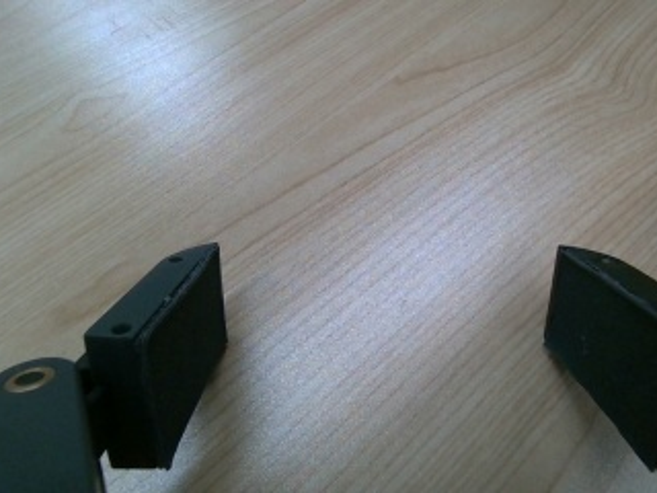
The distance from the camera to the surface at (251, 428) is 9.4 centimeters.
Ranking the surface at (132, 142) and the surface at (487, 257) by depth, the farther comes out as the surface at (132, 142).
In camera coordinates, the surface at (35, 46) has a depth of 15.7 centimeters.
From the viewpoint of this photo, the surface at (399, 270) is 11.1 centimeters away.
The distance from the camera to the surface at (44, 124) is 13.9 centimeters.
The surface at (251, 428) and the surface at (399, 270) are 5.0 centimeters apart.
A straight line from the surface at (132, 142) to the surface at (35, 46) would be 6.2 centimeters long.
The photo places the surface at (504, 354) at a depth of 10.0 centimeters.
